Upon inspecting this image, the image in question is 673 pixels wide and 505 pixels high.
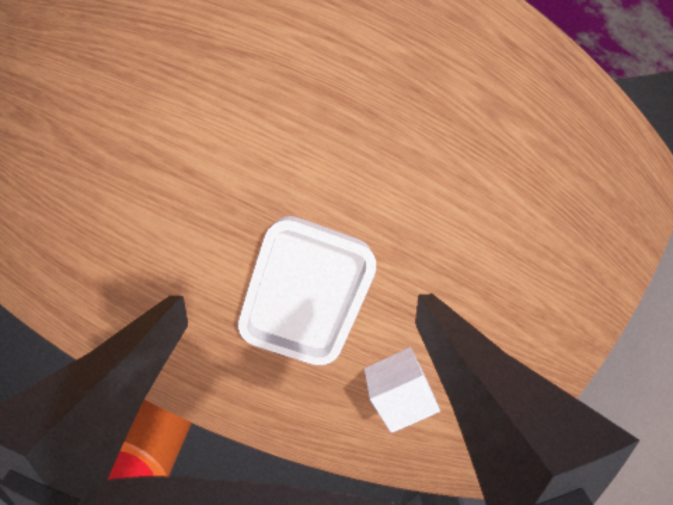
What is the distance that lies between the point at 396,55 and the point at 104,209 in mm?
263

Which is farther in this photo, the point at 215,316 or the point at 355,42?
the point at 215,316

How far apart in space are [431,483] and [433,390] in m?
0.158

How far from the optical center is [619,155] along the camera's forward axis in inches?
9.64

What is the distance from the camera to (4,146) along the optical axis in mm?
216

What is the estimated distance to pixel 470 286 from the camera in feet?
0.895

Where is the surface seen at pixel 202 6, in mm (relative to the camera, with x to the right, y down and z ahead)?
(-101, -189, 202)

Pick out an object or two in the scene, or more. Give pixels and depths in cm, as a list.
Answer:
- tray (306, 291): 26.4 cm
- block (400, 390): 24.6 cm

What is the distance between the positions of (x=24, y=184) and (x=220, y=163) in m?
0.214

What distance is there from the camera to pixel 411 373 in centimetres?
25.2

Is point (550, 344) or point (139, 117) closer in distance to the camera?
point (139, 117)

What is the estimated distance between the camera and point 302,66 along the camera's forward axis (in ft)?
0.726

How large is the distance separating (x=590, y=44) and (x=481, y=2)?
40.3 cm

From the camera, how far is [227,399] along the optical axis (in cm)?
29.5

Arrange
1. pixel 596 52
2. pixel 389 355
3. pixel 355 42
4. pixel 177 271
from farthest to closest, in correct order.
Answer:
1. pixel 596 52
2. pixel 389 355
3. pixel 177 271
4. pixel 355 42

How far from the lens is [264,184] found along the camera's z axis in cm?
24.4

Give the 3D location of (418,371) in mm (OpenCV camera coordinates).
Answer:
(64, 92, 251)

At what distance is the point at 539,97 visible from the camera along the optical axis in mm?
231
